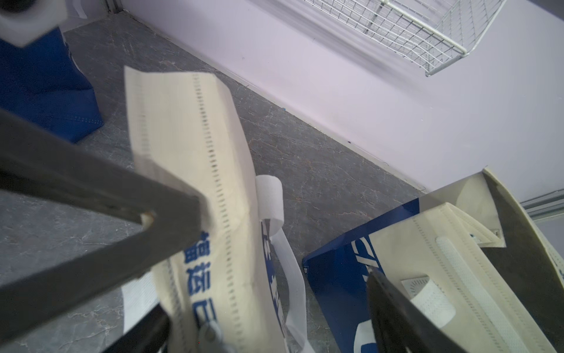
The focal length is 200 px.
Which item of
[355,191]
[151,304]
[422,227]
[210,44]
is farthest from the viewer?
[210,44]

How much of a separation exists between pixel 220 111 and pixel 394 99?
1.501ft

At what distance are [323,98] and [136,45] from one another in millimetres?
490

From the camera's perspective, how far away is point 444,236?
0.160m

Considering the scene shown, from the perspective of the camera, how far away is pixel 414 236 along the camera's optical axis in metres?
0.177

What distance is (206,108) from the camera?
0.092 m

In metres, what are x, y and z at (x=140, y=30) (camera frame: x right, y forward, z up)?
(-0.382, 0.524, 0.349)

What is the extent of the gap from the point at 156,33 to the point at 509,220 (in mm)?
755

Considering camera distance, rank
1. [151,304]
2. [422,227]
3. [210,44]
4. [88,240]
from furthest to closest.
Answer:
1. [210,44]
2. [88,240]
3. [422,227]
4. [151,304]

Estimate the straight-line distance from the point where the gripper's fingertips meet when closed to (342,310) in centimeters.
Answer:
21.7

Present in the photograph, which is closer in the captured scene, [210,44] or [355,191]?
[355,191]

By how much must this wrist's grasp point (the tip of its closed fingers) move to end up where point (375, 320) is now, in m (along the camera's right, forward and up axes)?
(0.039, -0.010, -0.009)

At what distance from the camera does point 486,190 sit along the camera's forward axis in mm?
177

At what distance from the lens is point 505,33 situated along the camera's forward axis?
0.304m

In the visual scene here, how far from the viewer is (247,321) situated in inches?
2.61

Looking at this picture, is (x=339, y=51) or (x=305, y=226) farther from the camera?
(x=339, y=51)

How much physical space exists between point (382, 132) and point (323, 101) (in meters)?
0.166

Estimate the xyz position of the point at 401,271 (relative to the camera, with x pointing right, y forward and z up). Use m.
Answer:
(0.112, 0.187, -0.088)

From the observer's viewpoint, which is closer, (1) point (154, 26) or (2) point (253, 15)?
(2) point (253, 15)

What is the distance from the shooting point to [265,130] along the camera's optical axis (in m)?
0.481

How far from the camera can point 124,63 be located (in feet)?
1.502

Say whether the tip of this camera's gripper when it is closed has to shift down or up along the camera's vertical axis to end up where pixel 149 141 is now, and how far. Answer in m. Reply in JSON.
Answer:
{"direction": "up", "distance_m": 0.062}

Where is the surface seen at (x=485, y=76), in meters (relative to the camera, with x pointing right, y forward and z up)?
(0.356, 0.347, 0.156)

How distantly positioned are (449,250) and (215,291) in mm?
182

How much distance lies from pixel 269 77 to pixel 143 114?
0.492 metres

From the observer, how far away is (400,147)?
1.655 ft

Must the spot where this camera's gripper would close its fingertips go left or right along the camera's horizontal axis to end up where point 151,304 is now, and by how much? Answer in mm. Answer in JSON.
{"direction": "left", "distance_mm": 56}
